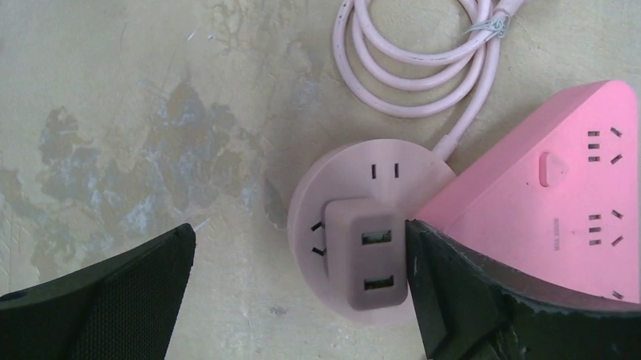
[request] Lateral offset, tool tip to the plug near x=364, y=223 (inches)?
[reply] 1 in right.
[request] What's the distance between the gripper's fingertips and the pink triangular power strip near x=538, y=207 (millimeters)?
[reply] 107 mm.
